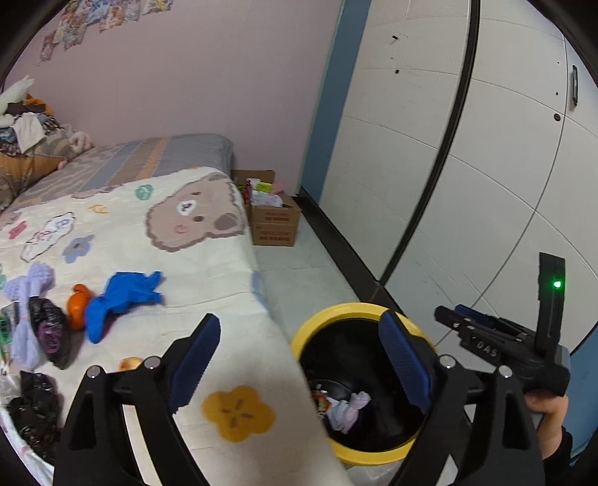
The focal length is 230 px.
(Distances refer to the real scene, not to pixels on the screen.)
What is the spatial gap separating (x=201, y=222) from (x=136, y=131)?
1437mm

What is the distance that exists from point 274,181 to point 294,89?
2.426ft

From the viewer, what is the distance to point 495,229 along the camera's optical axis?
493 millimetres

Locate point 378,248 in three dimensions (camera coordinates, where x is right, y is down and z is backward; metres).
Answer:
(0.364, -0.025, -1.019)

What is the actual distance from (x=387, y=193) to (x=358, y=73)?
0.742 metres

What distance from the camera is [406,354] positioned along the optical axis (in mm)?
81

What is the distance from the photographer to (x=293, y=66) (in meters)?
1.185

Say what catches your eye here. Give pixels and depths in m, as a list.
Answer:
- cream cartoon-bear quilt (194, 217): 0.367 m

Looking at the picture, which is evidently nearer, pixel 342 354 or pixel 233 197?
pixel 233 197

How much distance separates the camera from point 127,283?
22.4 centimetres

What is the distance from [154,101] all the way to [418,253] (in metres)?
1.743

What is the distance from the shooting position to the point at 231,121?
133.8 centimetres

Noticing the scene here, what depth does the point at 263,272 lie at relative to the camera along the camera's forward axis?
1.211 meters

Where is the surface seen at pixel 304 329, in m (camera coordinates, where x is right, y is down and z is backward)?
(0.007, 0.111, -0.326)

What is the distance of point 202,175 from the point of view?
1.599 feet

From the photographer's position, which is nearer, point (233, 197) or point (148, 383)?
point (148, 383)

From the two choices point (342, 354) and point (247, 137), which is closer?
point (342, 354)

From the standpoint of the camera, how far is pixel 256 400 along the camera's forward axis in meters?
0.194
